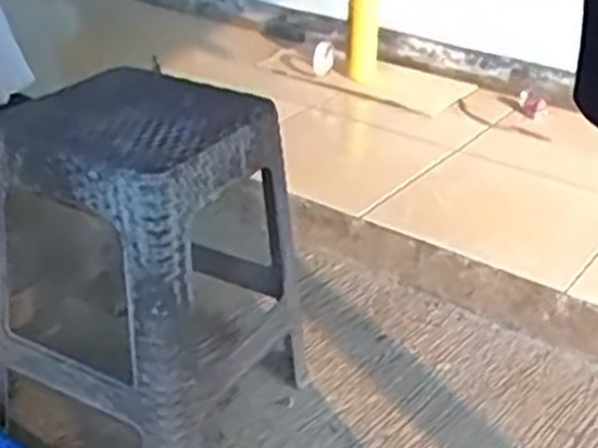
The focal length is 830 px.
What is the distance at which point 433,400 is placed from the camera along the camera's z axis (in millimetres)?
1319

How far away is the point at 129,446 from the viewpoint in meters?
1.195

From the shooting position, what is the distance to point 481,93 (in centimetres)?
224.6

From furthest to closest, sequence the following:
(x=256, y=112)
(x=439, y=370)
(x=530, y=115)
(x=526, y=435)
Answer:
1. (x=530, y=115)
2. (x=439, y=370)
3. (x=526, y=435)
4. (x=256, y=112)

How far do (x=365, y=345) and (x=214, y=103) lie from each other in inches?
22.01

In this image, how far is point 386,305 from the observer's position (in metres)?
1.547

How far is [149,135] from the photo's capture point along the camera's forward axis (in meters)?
0.997

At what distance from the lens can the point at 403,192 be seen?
1.683 metres

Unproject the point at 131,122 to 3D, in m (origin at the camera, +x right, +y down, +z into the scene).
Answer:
(-0.207, -0.126, 1.029)

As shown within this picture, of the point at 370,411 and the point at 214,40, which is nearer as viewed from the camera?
the point at 370,411

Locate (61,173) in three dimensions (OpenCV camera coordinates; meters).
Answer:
(-0.277, -0.059, 0.965)

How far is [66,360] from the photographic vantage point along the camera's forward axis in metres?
1.081

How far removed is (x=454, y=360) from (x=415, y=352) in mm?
68

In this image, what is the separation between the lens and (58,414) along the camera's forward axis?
1221 mm

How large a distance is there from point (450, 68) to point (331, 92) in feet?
1.188

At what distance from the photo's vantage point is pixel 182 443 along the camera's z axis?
1.036 metres

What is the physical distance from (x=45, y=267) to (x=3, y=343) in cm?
24.6

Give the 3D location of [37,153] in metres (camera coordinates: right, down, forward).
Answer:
(-0.304, -0.082, 0.961)

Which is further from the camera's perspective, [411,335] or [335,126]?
[335,126]

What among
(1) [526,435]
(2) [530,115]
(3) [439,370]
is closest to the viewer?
(1) [526,435]

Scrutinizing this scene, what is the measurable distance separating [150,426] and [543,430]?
606 millimetres

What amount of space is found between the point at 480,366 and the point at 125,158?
74.1 cm

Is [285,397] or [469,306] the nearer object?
[285,397]
